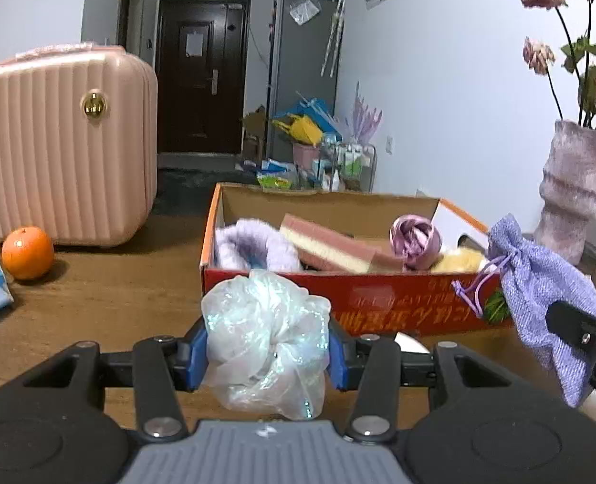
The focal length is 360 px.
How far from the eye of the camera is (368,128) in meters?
2.106

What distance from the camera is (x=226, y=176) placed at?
1.193 metres

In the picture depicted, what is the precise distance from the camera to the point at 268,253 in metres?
0.283

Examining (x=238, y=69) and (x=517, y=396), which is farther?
(x=238, y=69)

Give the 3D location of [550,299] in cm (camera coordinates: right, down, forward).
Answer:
(15.1, 3.4, 17.1)

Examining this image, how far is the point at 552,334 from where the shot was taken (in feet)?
0.538

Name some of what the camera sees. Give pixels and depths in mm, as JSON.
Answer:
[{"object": "lavender fuzzy cloth", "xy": [256, 246], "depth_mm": 303}, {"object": "lilac satin scrunchie", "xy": [415, 236], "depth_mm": 335}, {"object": "translucent iridescent scrunchie", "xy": [265, 337], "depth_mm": 124}, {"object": "open orange cardboard box", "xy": [366, 298], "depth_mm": 280}, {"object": "pink ribbed case", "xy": [50, 146], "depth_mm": 318}]

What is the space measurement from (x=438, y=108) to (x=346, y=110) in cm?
133.0

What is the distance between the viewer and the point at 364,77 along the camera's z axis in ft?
7.076

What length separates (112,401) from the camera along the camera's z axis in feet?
0.670

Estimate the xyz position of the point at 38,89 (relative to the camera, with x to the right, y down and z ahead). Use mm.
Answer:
(-281, -168, 288)

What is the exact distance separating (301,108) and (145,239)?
235.3cm

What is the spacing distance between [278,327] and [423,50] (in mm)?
1659

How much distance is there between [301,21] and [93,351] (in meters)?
3.053

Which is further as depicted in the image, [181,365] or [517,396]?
[181,365]

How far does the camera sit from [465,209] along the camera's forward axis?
117.4 cm

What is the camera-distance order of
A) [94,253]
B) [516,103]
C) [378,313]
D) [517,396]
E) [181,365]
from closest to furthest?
[517,396], [181,365], [378,313], [94,253], [516,103]

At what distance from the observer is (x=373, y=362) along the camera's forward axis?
9.2 centimetres
